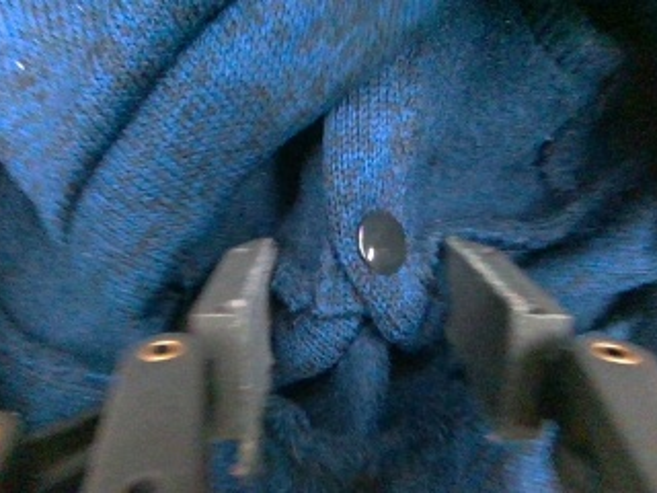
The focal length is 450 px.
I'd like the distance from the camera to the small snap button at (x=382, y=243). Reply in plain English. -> I'd say 0.093 metres.
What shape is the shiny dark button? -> The button is round, like a slightly oval disc.
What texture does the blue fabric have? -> Knitted, with small stitches
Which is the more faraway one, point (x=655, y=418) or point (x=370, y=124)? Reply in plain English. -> It's point (x=370, y=124).
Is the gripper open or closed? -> Open
